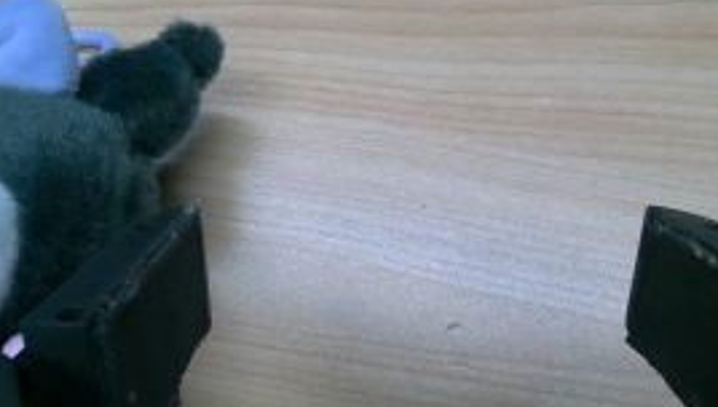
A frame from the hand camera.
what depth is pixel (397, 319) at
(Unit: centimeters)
13.2 cm
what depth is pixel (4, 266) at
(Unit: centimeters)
9.3 cm
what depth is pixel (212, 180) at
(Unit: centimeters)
15.1 cm
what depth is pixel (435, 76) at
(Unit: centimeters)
16.6 cm
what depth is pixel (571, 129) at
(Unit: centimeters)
15.7 cm
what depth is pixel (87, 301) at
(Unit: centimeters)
6.7 cm
